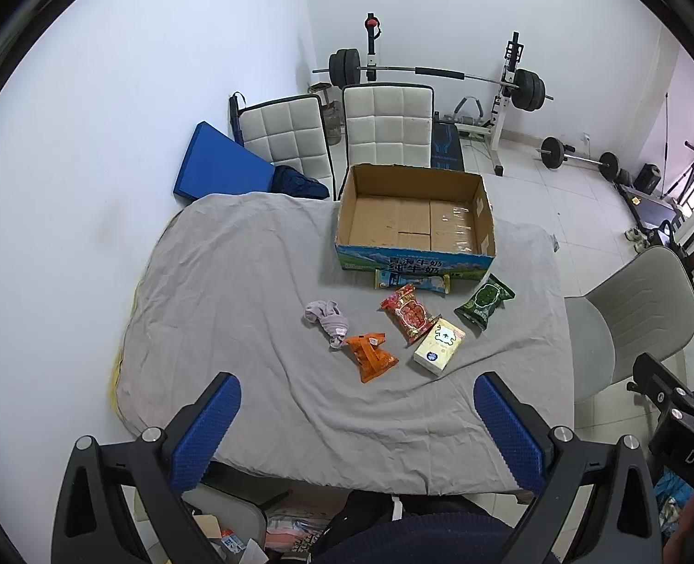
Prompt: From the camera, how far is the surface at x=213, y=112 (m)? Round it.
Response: I'd say 0.87 meters.

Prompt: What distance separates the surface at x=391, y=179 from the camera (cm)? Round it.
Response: Close to 68 centimeters.

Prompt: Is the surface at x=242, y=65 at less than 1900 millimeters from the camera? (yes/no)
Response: yes

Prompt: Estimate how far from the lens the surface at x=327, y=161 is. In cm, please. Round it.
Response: 121 centimeters.

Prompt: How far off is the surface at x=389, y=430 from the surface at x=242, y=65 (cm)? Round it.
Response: About 147 centimeters.

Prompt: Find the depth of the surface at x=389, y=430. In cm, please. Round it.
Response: The camera is 46 centimeters from the surface at x=389, y=430.

